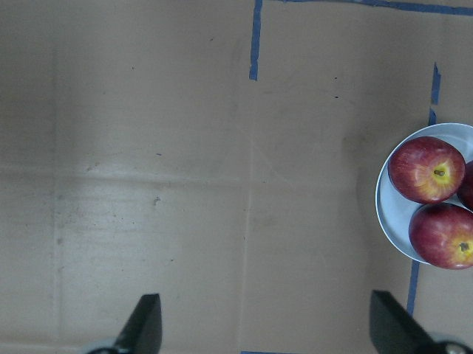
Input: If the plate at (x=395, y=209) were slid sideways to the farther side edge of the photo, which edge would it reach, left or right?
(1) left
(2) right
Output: 1
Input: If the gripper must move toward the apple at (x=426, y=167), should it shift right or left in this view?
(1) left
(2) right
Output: 2
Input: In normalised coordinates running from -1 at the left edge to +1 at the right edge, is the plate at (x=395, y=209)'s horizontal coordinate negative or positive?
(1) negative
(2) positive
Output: 2
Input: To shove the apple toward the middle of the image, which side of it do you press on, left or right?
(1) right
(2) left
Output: 1
